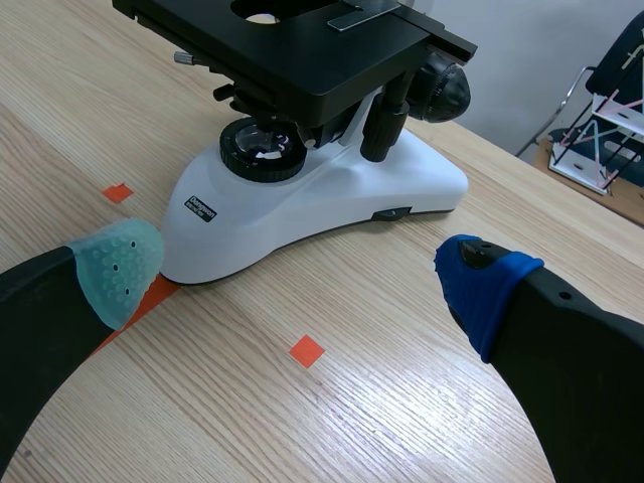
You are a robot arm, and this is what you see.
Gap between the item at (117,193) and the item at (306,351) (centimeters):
19.3
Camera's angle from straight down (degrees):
41
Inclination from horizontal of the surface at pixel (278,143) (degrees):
13
